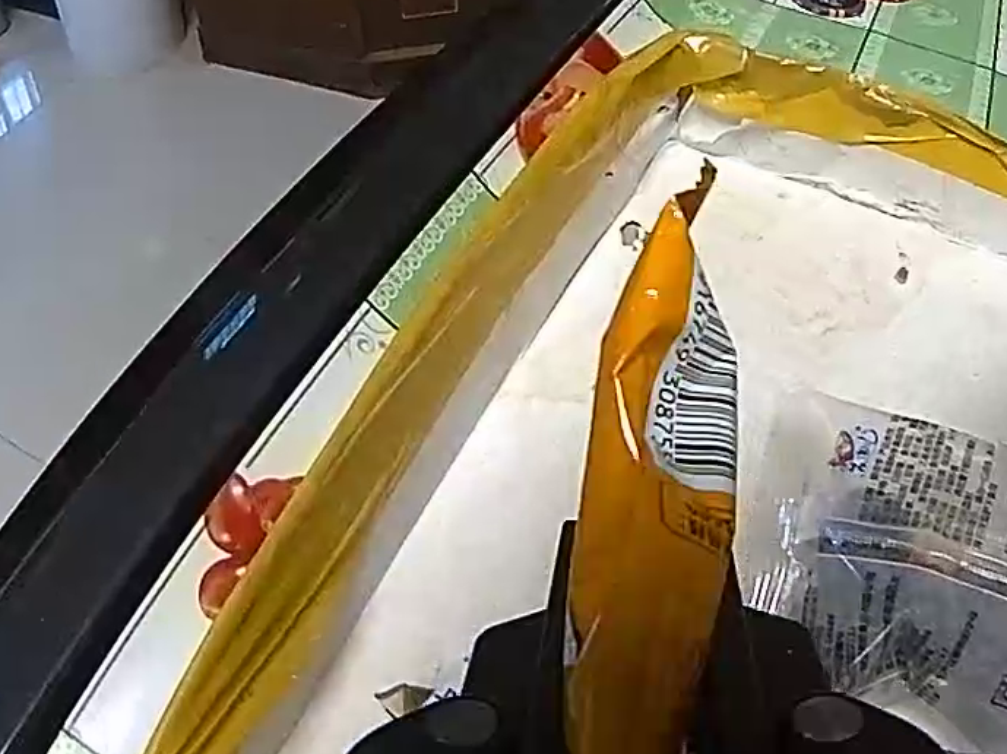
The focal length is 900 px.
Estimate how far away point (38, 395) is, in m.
1.08
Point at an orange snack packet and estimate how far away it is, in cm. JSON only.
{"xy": [662, 450], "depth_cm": 8.9}
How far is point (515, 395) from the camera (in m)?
0.23
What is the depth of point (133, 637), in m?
0.17
